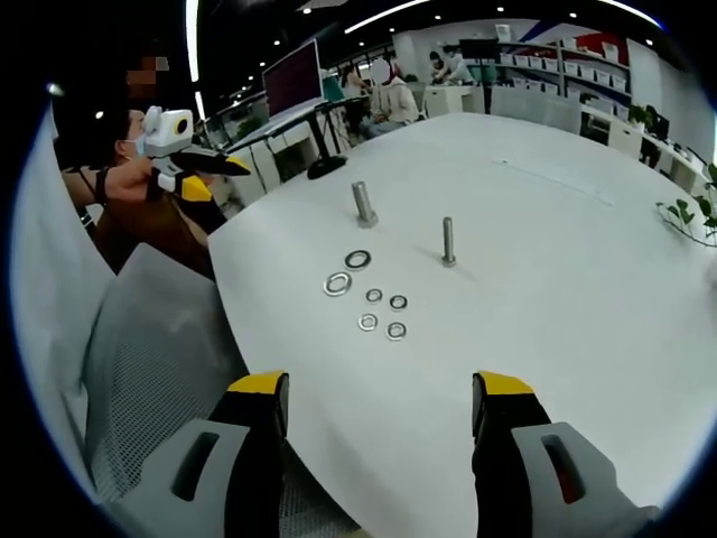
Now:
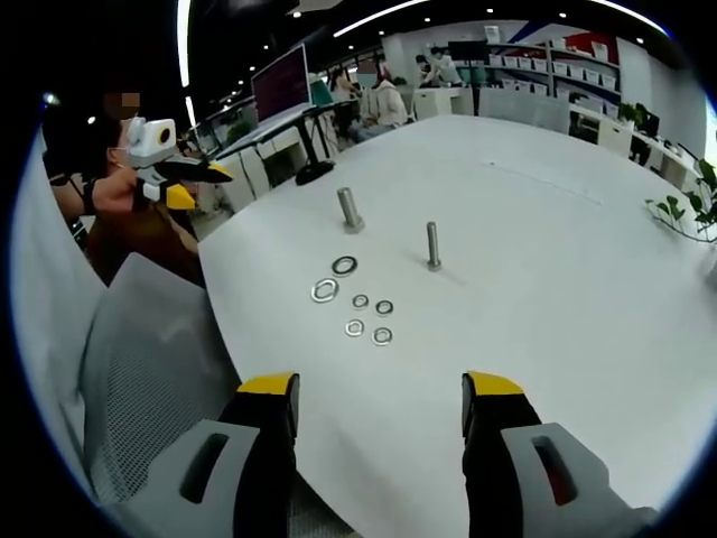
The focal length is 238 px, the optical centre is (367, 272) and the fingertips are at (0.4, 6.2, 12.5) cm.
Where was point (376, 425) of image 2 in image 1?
[387, 422]
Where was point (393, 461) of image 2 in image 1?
[402, 459]
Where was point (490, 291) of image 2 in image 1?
[502, 289]
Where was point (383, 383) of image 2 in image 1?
[395, 379]
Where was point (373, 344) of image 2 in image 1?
[387, 339]
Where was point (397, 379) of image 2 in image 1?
[409, 375]
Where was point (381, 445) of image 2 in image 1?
[390, 443]
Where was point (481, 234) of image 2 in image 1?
[494, 231]
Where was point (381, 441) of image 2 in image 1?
[390, 438]
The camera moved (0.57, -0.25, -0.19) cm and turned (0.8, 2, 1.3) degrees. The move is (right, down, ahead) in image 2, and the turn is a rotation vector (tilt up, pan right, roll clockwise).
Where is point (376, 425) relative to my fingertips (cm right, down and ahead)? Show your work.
Same point in image 1: (387, 422)
Lens distortion: too large to triangulate
Depth by eye ≈ 16.5 cm
Right of the camera ≈ 0.8 cm
Down from the camera ≈ 12.4 cm
Offset = (right, down, depth) − fingertips = (0.8, 12.4, 16.5) − (0.4, 6.2, 12.5) = (0.4, 6.2, 4.0) cm
Between the fingers? no
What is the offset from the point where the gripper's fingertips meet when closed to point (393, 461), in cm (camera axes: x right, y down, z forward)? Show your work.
Same point in image 1: (402, 459)
Lens distortion: too large to triangulate
Depth by eye ≈ 14.0 cm
Right of the camera ≈ 2.0 cm
Down from the camera ≈ 14.5 cm
Offset = (right, down, depth) − fingertips = (2.0, 14.5, 14.0) − (0.4, 6.2, 12.5) = (1.6, 8.3, 1.5) cm
Between the fingers? no
